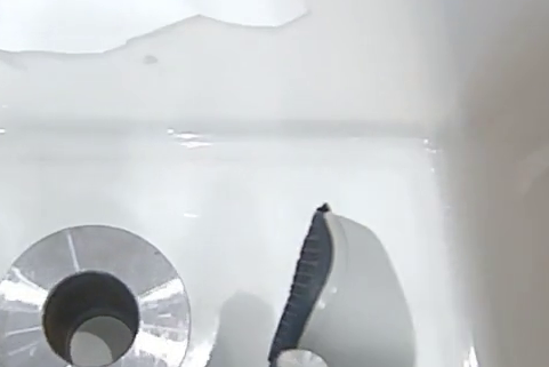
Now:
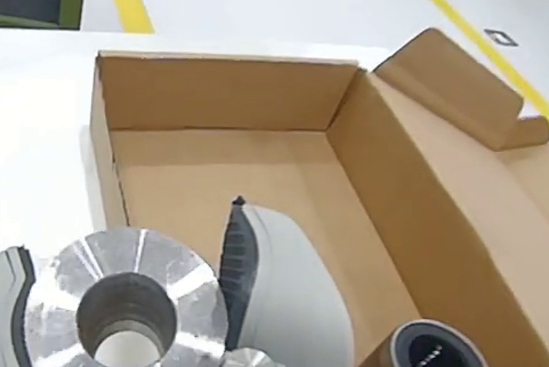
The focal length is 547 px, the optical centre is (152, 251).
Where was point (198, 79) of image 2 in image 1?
out of view
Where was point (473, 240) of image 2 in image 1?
out of view
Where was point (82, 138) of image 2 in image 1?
out of view
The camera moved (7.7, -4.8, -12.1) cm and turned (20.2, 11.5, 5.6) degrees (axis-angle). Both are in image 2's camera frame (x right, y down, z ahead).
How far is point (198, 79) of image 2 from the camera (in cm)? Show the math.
Same point in image 1: out of view, so can't triangulate
Estimated depth: about 40.8 cm
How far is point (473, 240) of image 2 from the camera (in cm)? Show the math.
Same point in image 1: out of view, so can't triangulate
Estimated depth: about 32.9 cm
